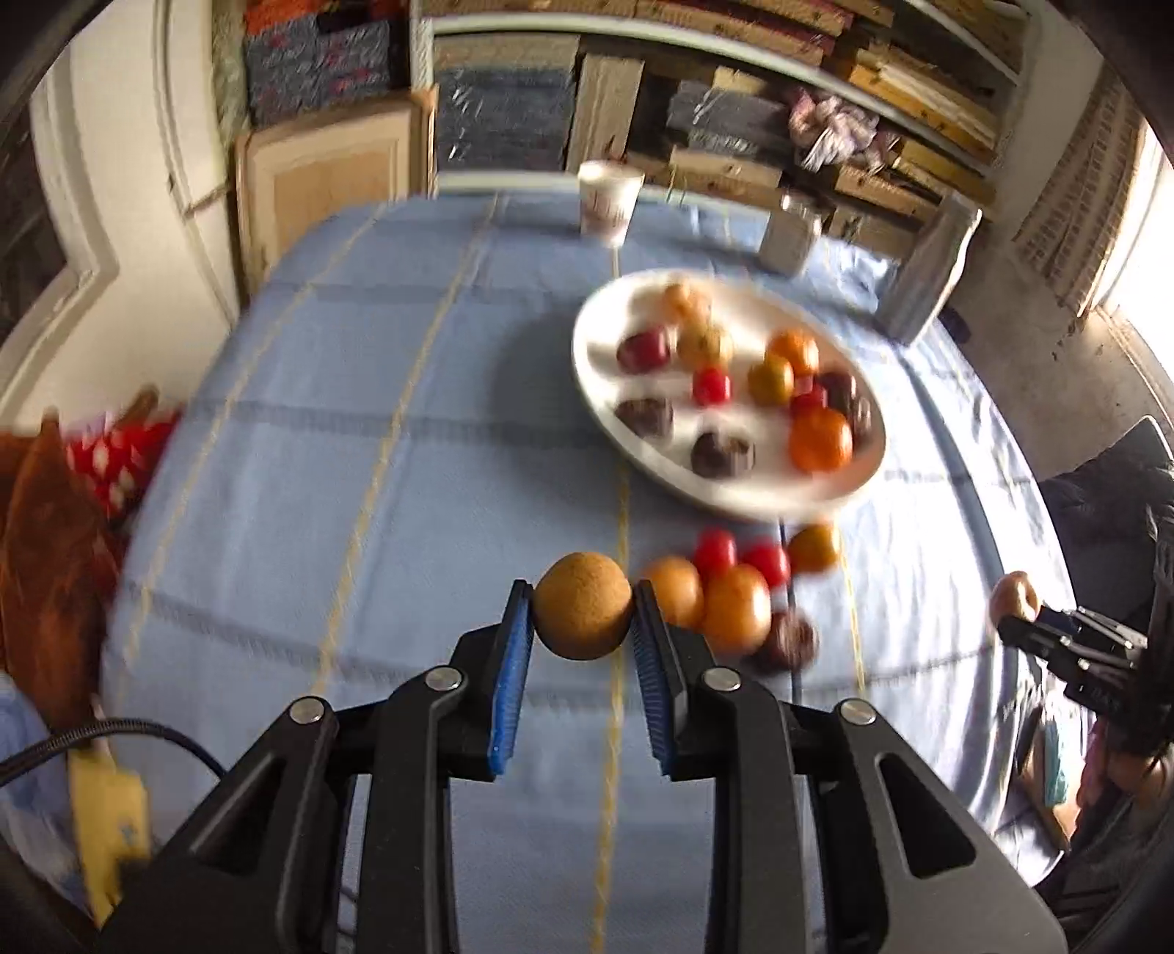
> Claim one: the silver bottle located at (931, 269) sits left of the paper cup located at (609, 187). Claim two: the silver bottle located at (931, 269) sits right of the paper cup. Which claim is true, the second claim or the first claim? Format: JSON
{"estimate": "the second claim"}
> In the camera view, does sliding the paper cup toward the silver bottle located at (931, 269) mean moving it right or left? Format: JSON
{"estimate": "right"}
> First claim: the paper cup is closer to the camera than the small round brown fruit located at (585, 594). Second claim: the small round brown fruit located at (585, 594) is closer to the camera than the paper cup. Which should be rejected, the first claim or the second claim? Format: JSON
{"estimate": "the first claim"}
